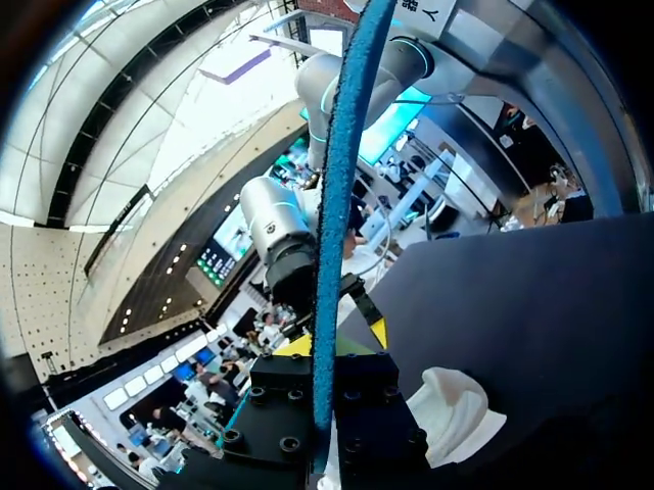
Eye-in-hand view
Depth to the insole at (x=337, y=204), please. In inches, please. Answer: 1.9
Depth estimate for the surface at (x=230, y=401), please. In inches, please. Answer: 124.4
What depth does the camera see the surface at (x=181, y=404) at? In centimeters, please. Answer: 376.1
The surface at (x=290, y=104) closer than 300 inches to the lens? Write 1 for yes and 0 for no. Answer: 1
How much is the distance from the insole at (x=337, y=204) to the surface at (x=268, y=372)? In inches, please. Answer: 2.4
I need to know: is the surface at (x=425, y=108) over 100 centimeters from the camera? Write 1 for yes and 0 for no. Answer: 1
